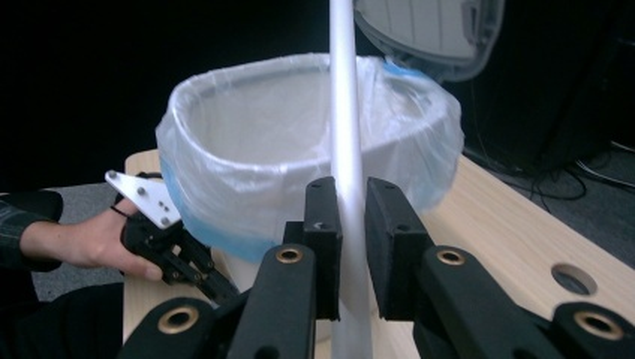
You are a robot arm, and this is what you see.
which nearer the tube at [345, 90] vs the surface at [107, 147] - The tube at [345, 90]
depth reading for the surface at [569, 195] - 5.1 ft
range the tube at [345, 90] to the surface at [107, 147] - 4.6 ft
